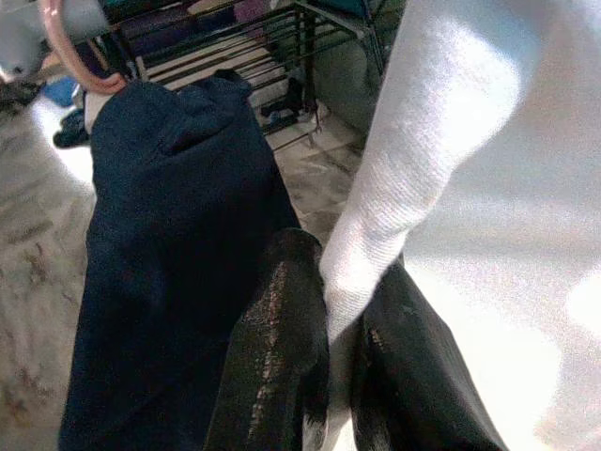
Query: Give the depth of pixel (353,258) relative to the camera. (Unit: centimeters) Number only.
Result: 6.4
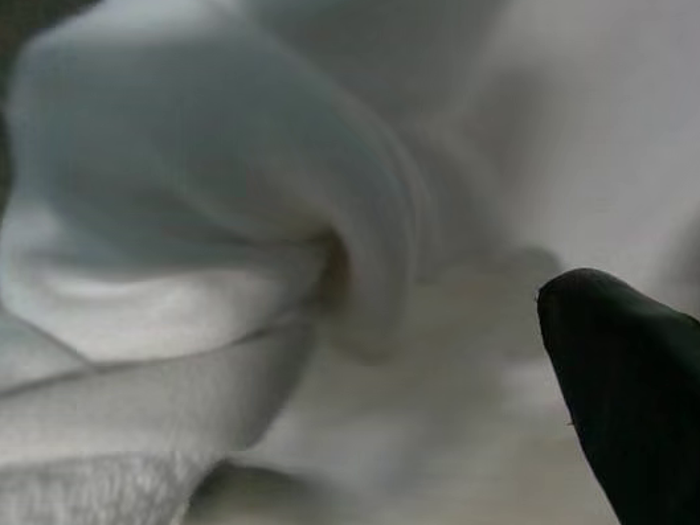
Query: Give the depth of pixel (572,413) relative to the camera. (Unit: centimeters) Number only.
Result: 9.2
